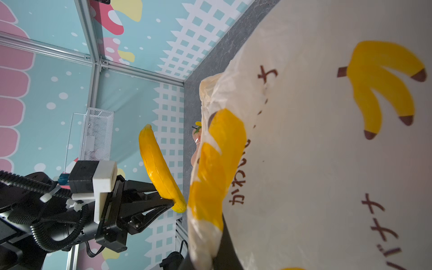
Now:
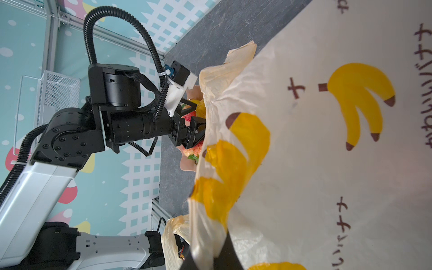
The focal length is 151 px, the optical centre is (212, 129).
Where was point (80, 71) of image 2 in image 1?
[115, 104]
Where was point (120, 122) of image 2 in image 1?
moved
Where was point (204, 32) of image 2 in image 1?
[216, 59]
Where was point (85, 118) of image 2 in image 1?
moved
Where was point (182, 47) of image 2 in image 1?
[198, 73]
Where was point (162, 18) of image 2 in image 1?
[180, 52]
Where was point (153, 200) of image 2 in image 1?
[177, 221]
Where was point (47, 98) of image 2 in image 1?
[89, 130]
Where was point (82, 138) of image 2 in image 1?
moved
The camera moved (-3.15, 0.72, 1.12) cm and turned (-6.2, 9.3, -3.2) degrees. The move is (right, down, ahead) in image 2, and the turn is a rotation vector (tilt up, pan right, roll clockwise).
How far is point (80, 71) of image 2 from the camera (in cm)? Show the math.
Same point in image 1: (115, 104)
Lens distortion: small
Corrected for the turn = (115, 104) rotated by (6.2, -9.3, 3.2) degrees = (75, 75)
Disparity in x = 75 - 80 = -5 px, too small to triangulate
Depth by eye ~ 62.8 cm
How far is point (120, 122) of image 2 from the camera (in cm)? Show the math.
Same point in image 1: it moved, so can't triangulate
Depth by eye ~ 26.0 cm
